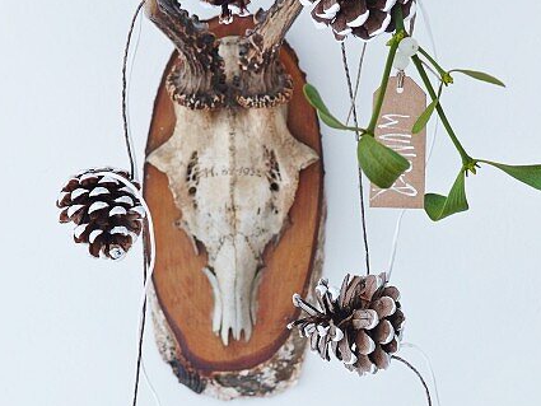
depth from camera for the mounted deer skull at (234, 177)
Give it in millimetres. 1364 mm
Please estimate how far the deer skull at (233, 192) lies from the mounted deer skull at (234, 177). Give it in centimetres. 1 cm
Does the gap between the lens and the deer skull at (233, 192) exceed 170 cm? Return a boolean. False
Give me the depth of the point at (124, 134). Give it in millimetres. 1395 mm
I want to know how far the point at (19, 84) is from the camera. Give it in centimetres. 139 cm
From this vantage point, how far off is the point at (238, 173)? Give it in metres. 1.36 m
